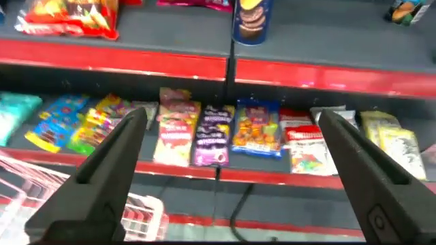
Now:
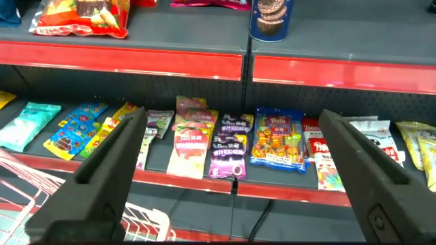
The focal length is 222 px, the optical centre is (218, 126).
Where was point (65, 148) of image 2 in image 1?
[50, 141]
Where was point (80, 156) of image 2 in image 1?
[67, 148]
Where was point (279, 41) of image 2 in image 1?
[259, 44]
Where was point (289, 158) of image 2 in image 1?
[268, 145]
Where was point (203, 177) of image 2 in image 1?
[189, 165]
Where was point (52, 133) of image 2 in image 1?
[34, 125]
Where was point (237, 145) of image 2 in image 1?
[219, 135]
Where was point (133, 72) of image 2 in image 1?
[125, 72]
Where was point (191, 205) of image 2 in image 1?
[176, 191]
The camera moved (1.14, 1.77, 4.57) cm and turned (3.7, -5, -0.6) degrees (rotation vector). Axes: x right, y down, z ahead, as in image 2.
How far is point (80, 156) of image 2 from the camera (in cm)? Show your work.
In image 1: (67, 148)
Lens distortion: small
Without the rotation = (67, 148) rotated by (-3.7, 5, 0.6) degrees = (92, 160)
Disparity in x = 92 - 80 = 12 px
Pixels from centre = 92 - 218 = -126 px
Depth = (focal length * move right - pixels from centre * move ahead) / disparity = (222 * 1.14 - (-126) * 4.57) / 12 = (253.08 - (-575.82)) / 12 = 828.9 / 12 = 69.1 cm
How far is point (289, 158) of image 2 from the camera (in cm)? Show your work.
In image 1: (268, 145)
Lens distortion: small
Without the rotation = (268, 145) rotated by (-3.7, 5, 0.6) degrees = (289, 161)
Disparity in y = 161 - 158 = 3 px, too small to triangulate
Depth by eye ~ 65.5 cm
